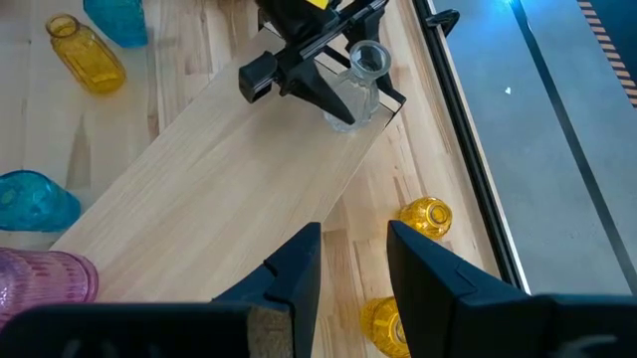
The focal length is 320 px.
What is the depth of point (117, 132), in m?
0.479
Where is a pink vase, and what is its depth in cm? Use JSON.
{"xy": [47, 277], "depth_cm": 22.4}
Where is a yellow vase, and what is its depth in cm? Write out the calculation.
Position in the image: (83, 51)
Endpoints: (68, 67), (100, 39)
Apparent size = √((100 − 68)² + (67 − 39)²) = 43 px
Physical size ≈ 5.8 cm
Distance = focal length × physical size ÷ apparent size = 320 × 5.8 ÷ 43 = 43.2 cm
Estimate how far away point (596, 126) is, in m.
1.787
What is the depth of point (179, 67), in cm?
52.8
